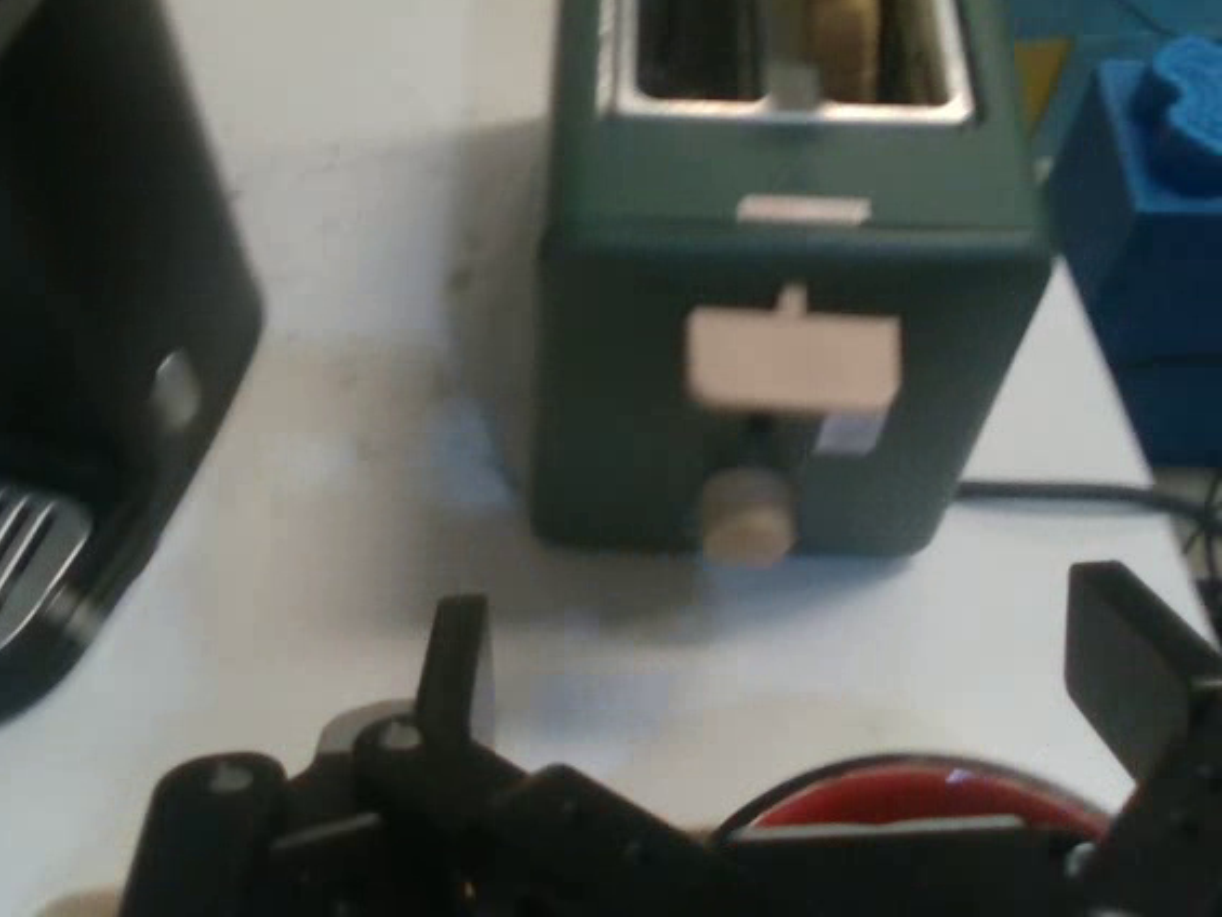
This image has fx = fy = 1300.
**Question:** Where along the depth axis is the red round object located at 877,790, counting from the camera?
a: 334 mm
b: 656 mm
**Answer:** a: 334 mm

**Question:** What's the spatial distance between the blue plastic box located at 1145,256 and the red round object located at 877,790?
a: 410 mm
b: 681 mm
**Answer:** b: 681 mm

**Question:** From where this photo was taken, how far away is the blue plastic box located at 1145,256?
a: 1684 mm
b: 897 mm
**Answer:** b: 897 mm

